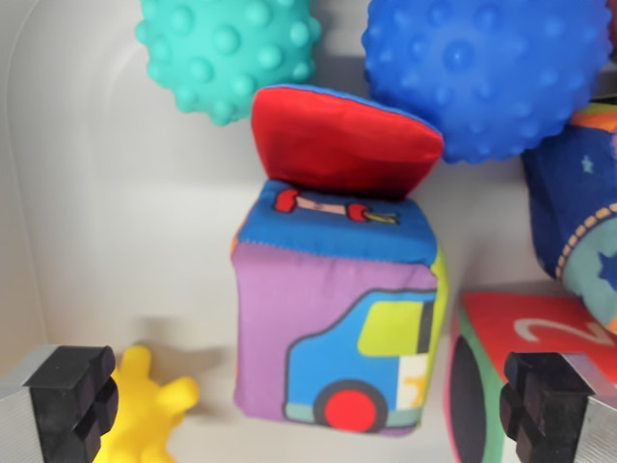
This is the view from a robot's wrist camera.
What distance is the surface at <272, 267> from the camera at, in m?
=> Roughly 0.170 metres.
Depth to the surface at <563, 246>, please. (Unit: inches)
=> Roughly 7.8 inches.
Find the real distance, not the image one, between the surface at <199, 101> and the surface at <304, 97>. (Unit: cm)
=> Roughly 4.4 centimetres.
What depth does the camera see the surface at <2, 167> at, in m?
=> Roughly 0.216 metres.
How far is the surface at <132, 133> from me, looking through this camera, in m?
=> Roughly 0.235 metres.
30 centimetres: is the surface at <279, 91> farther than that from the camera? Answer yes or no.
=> No.
